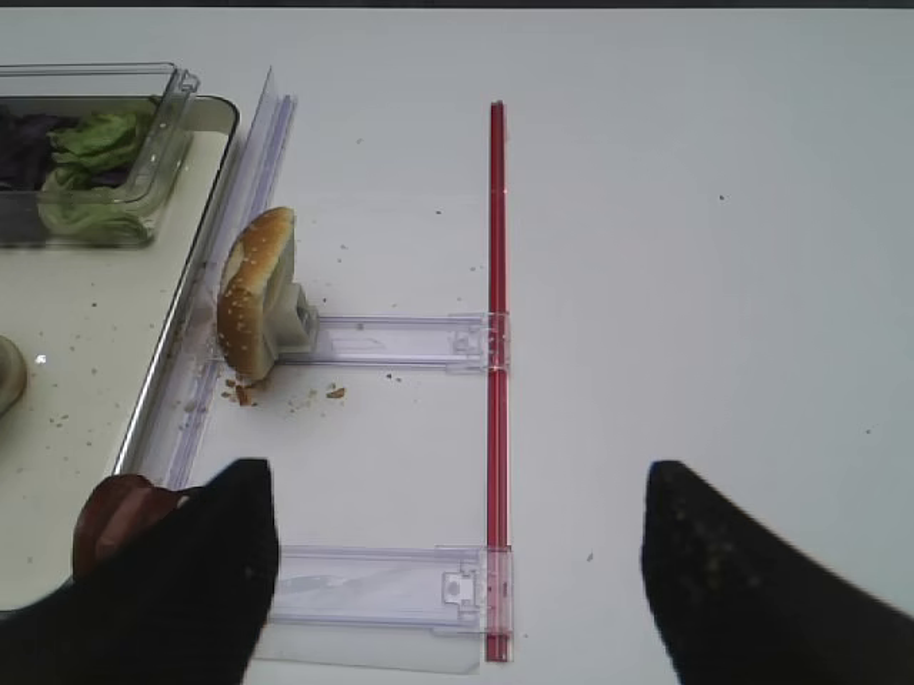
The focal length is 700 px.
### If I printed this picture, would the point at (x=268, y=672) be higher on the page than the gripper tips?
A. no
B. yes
A

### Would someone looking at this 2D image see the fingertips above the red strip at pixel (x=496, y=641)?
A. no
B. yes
B

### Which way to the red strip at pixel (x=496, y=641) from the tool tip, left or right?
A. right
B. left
A

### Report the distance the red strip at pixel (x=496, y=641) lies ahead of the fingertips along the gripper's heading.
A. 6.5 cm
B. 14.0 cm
B

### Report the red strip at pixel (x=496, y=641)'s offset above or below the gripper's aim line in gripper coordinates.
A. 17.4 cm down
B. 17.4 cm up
A

